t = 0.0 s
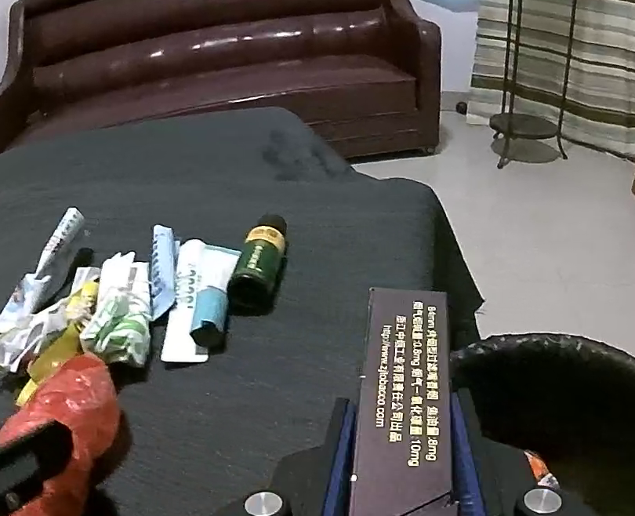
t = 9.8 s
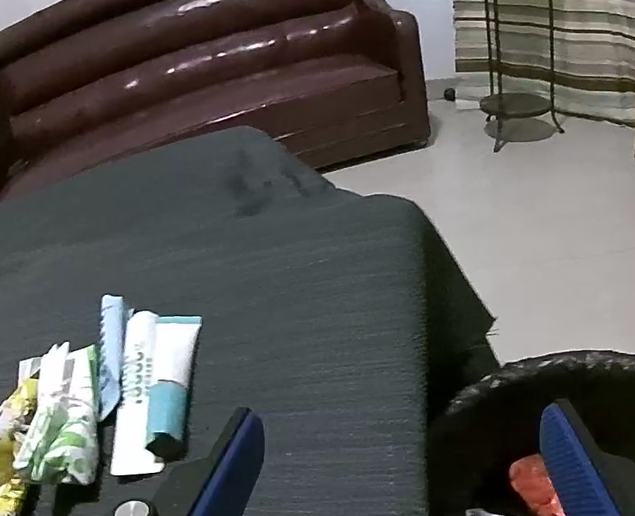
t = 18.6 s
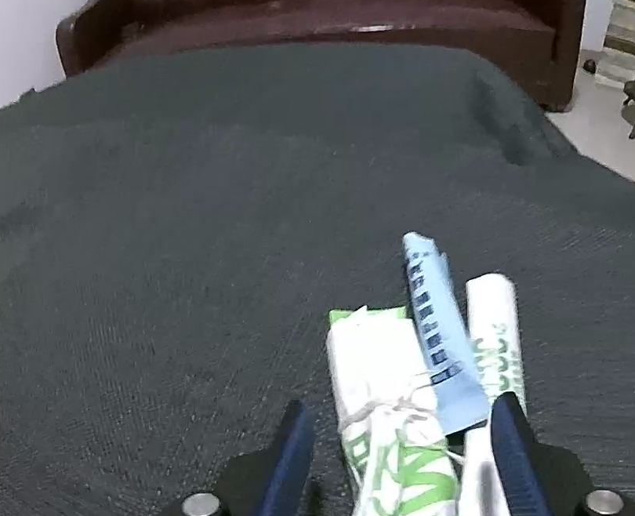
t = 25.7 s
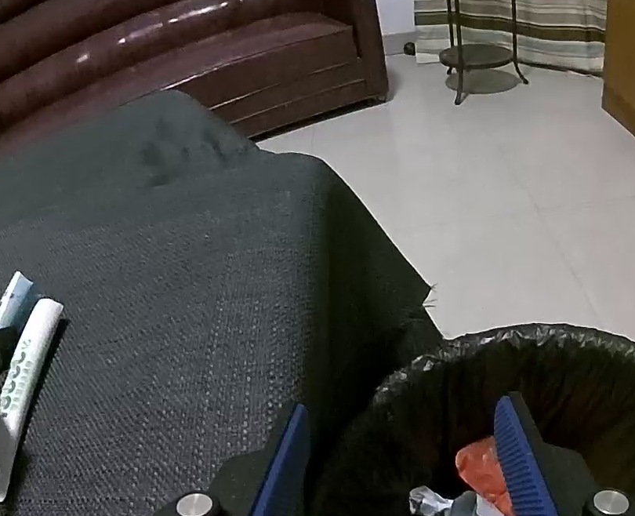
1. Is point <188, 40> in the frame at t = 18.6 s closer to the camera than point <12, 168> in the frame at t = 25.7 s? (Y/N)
N
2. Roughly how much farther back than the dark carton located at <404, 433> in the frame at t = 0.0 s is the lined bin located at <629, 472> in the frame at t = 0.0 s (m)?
0.184
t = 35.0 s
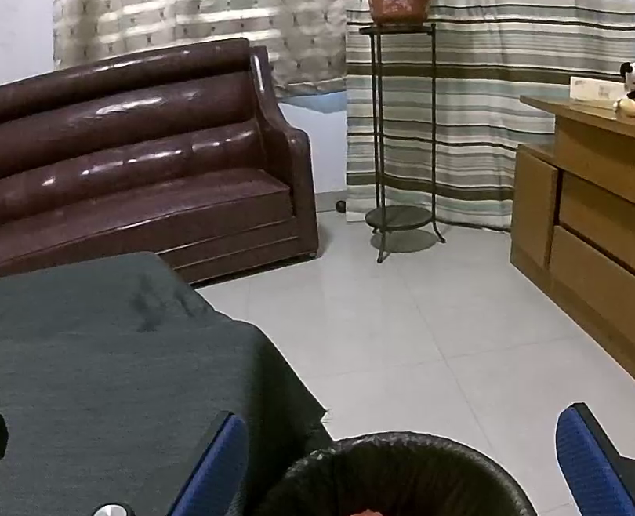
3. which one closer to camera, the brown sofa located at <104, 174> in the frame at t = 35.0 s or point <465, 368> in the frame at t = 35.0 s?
point <465, 368> in the frame at t = 35.0 s
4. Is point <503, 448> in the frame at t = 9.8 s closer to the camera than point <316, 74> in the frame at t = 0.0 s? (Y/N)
Y
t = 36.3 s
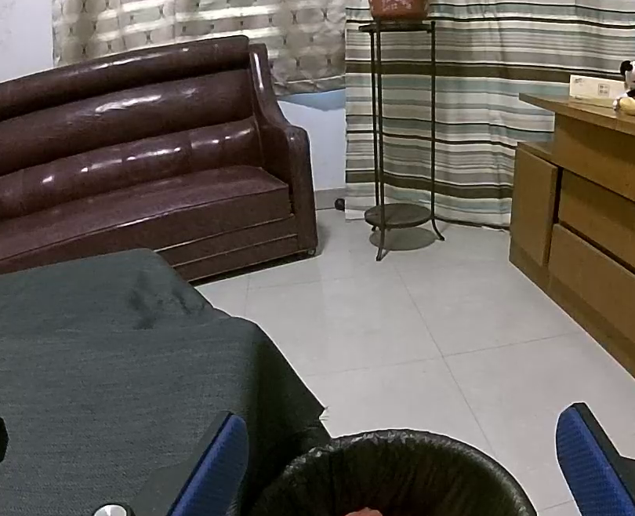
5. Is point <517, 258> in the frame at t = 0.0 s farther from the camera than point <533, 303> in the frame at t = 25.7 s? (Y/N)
Y
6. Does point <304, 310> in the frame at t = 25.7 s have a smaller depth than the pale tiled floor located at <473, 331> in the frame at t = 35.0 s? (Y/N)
Y
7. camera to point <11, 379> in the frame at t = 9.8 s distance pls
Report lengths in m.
0.246
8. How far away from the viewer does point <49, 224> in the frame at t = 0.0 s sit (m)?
0.371
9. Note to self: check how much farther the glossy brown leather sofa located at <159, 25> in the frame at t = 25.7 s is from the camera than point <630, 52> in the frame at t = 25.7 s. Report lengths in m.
0.638
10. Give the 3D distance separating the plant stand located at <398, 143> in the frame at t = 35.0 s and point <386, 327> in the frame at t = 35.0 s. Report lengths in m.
0.986
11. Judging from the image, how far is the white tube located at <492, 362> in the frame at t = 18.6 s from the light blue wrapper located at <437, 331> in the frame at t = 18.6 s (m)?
0.022
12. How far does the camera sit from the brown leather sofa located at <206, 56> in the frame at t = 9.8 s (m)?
1.903
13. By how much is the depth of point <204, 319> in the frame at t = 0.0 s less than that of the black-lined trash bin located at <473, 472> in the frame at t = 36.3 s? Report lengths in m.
0.147
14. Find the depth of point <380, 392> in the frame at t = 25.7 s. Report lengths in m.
0.261
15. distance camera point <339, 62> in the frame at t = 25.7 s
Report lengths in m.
1.606
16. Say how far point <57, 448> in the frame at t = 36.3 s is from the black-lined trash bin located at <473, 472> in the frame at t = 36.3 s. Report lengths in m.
0.343
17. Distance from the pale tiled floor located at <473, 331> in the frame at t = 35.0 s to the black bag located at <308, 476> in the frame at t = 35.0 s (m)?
1.126
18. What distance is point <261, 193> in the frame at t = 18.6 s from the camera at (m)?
0.256
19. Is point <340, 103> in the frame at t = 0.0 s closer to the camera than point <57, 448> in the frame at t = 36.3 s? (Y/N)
N
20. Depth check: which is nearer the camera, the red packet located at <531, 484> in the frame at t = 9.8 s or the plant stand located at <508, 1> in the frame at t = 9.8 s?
red packet
